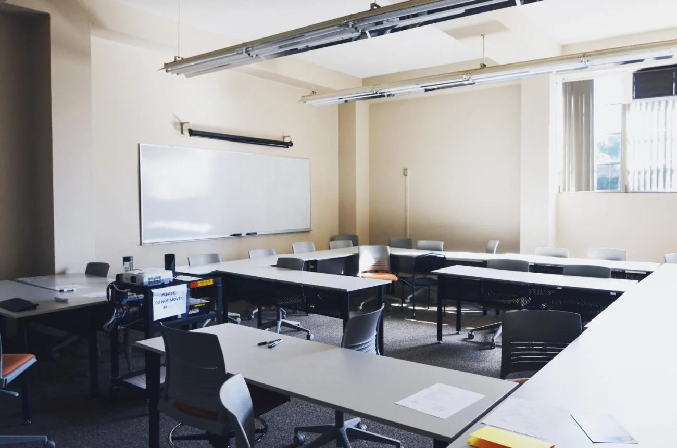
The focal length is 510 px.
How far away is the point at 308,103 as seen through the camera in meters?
7.05

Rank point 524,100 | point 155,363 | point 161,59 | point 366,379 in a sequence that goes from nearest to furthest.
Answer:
point 366,379, point 155,363, point 161,59, point 524,100

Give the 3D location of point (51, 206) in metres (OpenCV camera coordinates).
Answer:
(-2.92, -0.17, 5.16)

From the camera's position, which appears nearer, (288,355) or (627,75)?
(288,355)

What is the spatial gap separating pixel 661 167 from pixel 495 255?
2.69 meters

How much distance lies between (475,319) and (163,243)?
406 cm

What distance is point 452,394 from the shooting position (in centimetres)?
212

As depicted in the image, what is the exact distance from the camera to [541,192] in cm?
731

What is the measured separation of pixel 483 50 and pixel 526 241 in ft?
9.62

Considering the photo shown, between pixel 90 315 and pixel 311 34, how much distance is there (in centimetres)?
282

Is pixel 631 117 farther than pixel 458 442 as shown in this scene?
Yes

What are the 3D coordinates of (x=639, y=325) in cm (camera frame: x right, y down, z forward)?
(183, 62, 308)

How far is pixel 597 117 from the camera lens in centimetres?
745

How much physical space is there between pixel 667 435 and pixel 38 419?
146 inches

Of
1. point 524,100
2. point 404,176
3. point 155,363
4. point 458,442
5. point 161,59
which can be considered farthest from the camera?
point 404,176

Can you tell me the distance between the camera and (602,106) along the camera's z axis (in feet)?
24.3

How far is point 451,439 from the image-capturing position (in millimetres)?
1752

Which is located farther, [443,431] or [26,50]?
[26,50]

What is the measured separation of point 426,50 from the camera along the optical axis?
7.24m

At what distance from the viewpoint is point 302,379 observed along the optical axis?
2342 millimetres

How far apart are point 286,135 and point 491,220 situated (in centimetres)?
354

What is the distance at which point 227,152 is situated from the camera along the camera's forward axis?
23.4 feet

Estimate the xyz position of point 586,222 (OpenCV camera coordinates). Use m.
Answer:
(3.63, -0.02, 7.41)
